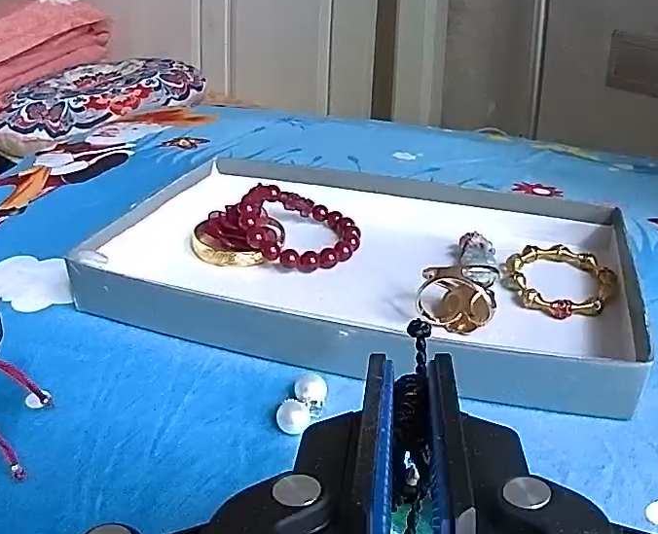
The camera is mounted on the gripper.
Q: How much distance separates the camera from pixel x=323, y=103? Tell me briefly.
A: Pixel x=323, y=103 is at a depth of 1038 mm.
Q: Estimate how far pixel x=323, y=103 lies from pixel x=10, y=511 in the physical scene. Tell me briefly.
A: The vector from pixel x=10, y=511 to pixel x=323, y=103 has a length of 932 mm.
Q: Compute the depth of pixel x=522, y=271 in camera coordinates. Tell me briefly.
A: Looking through the camera, pixel x=522, y=271 is about 342 mm away.
